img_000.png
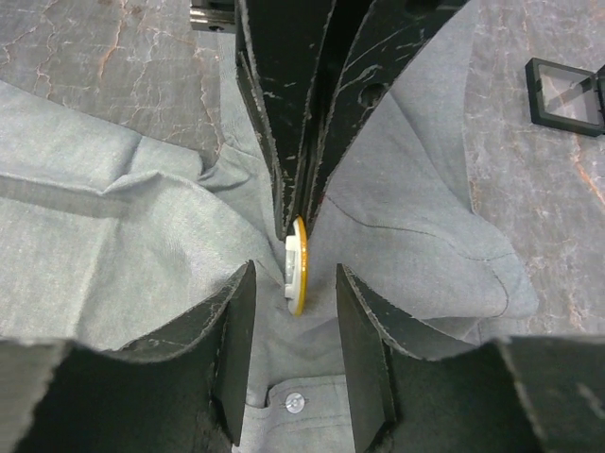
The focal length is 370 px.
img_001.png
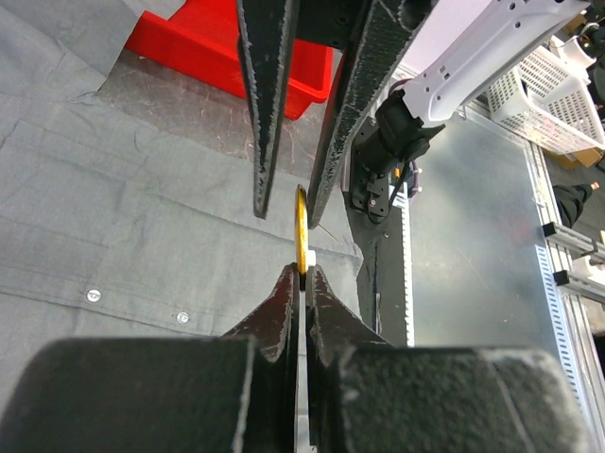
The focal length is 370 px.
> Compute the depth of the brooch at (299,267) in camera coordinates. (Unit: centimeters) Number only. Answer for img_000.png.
15.0
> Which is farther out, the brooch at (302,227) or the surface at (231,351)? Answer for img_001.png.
brooch at (302,227)
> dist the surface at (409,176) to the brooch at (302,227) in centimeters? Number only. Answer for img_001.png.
56.7
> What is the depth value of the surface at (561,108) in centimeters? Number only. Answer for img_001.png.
107.5
